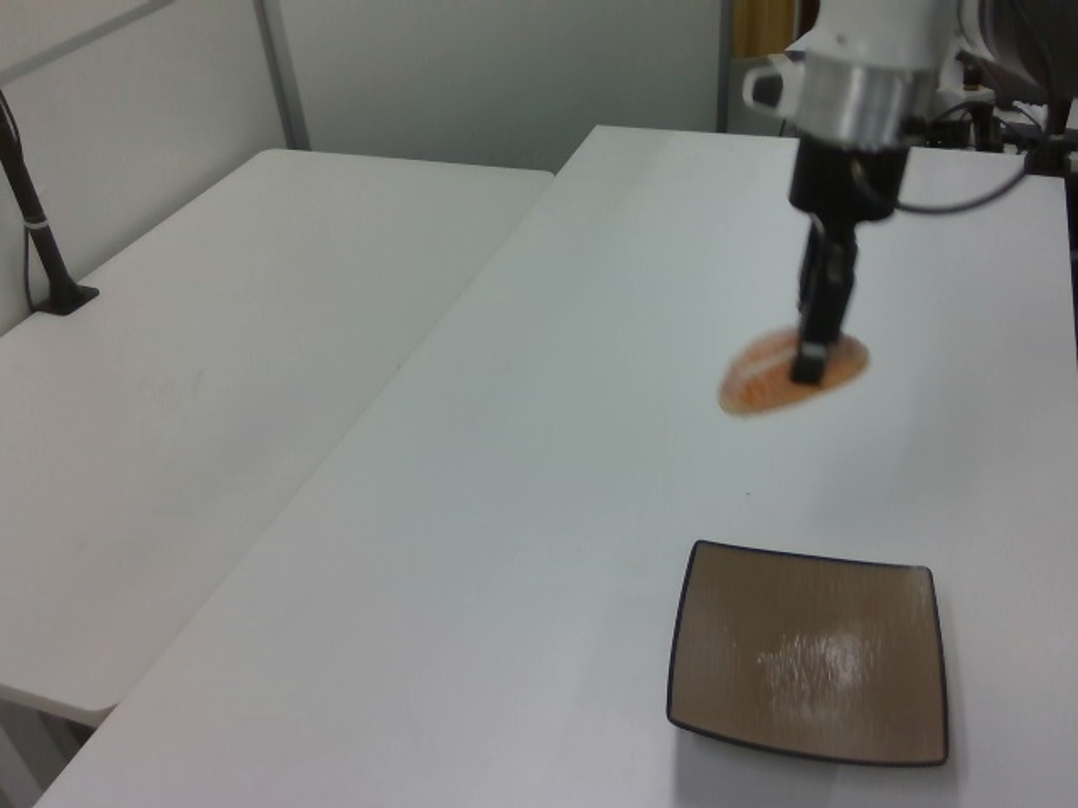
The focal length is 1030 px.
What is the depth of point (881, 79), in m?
0.649
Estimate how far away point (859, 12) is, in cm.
63.9
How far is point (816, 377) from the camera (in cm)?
77.1
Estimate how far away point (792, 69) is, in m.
0.698
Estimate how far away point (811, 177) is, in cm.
70.2
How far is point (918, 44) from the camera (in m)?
0.644
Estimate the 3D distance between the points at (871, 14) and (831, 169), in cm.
10.0
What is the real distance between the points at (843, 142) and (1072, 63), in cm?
14.5
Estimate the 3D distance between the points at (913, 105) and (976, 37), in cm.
5.5
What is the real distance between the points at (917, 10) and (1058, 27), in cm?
8.8
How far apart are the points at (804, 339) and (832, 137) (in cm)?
14.9
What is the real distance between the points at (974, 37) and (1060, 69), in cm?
8.2
